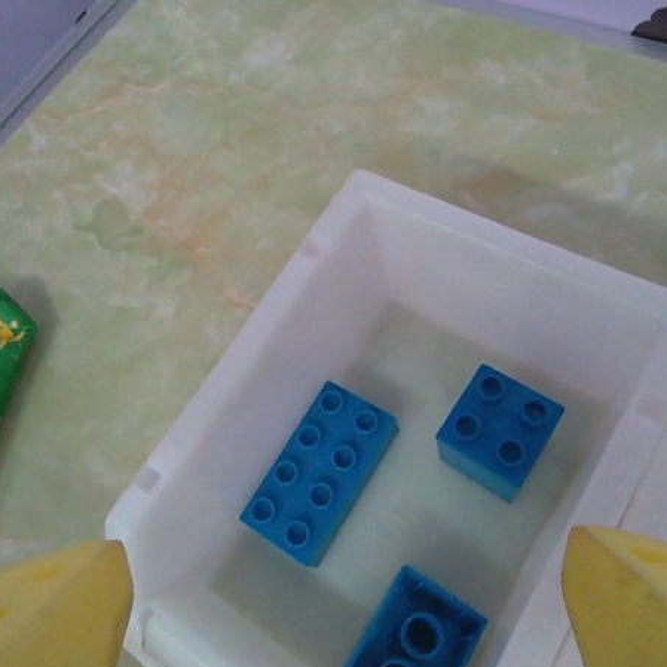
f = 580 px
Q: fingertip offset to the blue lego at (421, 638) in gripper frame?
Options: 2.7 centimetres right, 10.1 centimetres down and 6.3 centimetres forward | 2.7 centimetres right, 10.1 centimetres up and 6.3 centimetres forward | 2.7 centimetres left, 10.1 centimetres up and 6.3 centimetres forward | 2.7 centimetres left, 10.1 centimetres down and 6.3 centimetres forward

2.7 centimetres right, 10.1 centimetres down and 6.3 centimetres forward

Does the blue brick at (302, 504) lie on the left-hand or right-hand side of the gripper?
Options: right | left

left

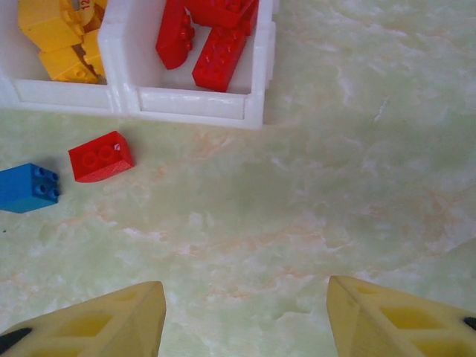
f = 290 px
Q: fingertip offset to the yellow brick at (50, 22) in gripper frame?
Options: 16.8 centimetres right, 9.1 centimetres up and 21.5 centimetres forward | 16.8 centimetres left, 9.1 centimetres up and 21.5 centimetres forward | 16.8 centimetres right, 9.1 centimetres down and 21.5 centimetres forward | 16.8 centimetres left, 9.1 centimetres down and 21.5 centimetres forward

16.8 centimetres left, 9.1 centimetres up and 21.5 centimetres forward

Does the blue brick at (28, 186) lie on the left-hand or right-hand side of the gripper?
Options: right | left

left

